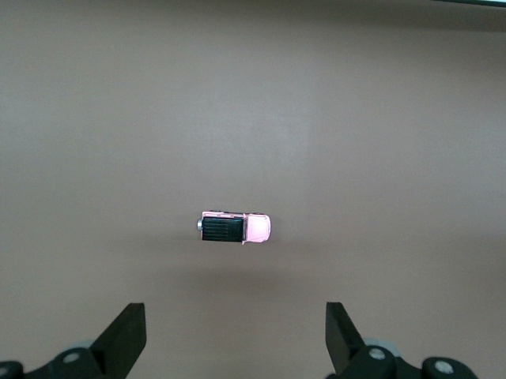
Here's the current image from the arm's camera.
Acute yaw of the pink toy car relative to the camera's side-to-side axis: 4°
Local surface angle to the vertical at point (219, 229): 88°
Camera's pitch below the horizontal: 87°
